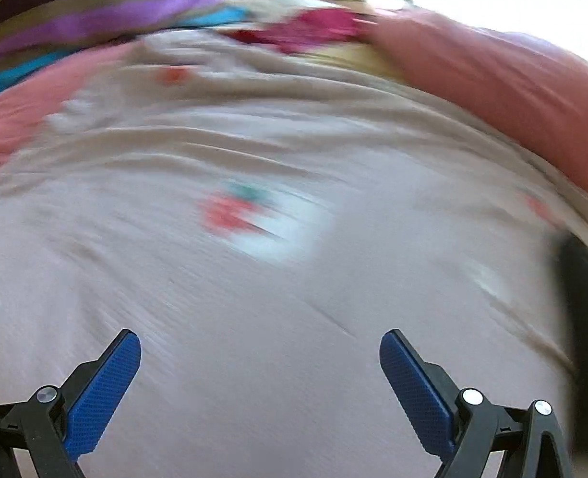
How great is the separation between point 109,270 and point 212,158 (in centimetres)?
14.8

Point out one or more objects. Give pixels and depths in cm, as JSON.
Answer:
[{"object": "pale pink garment", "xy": [259, 331], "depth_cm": 16.4}]

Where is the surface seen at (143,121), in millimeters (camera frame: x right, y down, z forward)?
(-170, -141, 293)

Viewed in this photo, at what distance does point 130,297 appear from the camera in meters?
0.165

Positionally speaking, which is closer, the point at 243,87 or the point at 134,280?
the point at 134,280

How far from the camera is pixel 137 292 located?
169mm

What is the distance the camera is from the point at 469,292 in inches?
8.35

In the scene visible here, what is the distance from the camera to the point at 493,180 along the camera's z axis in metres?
0.337

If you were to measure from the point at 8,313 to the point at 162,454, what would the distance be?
5.94 inches

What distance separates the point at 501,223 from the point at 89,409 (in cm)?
37.9

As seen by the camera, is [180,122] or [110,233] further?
[180,122]

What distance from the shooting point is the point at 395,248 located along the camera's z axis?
0.740 feet

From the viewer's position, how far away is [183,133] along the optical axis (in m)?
0.280

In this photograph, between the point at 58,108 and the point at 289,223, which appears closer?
the point at 289,223

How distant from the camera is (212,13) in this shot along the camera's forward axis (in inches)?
19.46

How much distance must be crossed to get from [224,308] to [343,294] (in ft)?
0.252

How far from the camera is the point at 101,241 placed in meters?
0.192

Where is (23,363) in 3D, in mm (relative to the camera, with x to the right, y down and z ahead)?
(-164, 76, 112)
